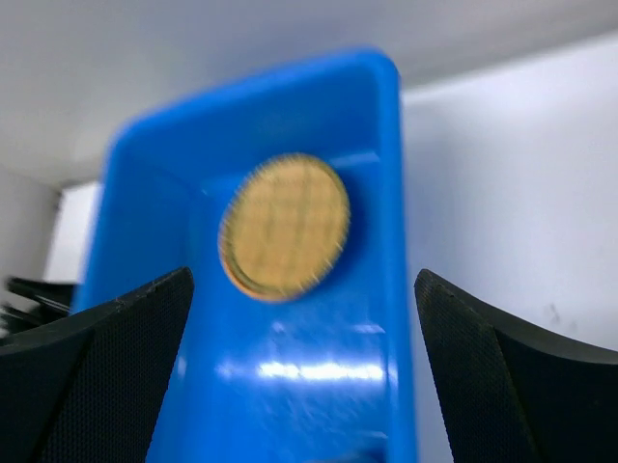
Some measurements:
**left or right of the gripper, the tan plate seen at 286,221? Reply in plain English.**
In the photo, the tan plate seen at 286,221 is found to the left of the gripper.

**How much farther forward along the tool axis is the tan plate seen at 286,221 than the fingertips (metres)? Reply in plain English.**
The axial distance from the jaws to the tan plate seen at 286,221 is 0.237 meters.

